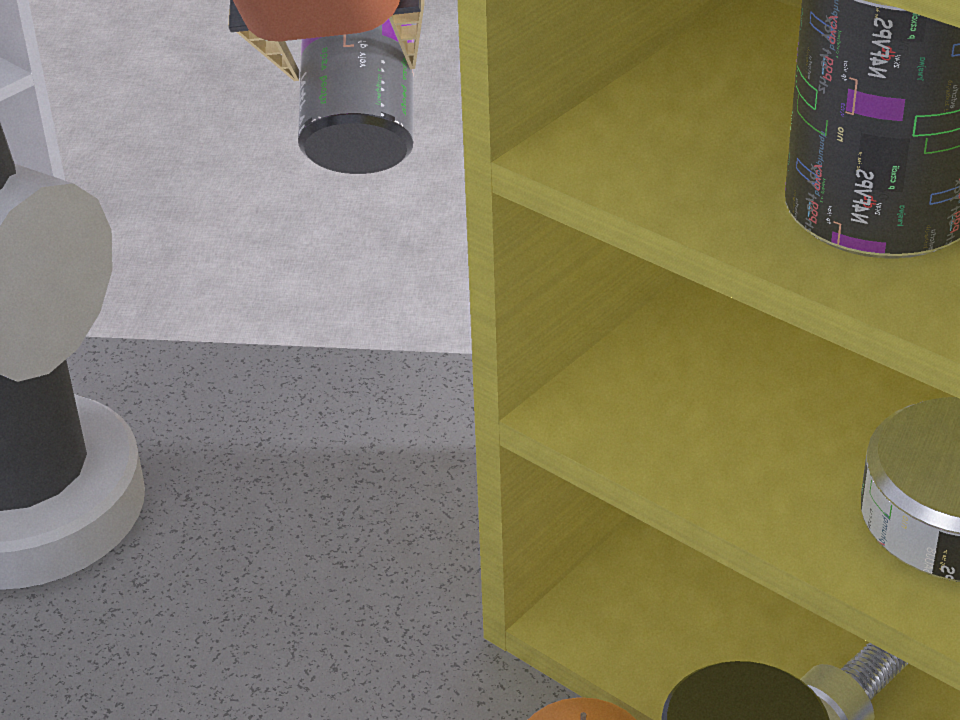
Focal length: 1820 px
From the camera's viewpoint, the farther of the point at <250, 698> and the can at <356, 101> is the can at <356, 101>.
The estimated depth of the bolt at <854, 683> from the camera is 83.6 centimeters.
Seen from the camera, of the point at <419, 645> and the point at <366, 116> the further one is the point at <366, 116>.
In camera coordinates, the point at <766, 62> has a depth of 80.1 centimeters.
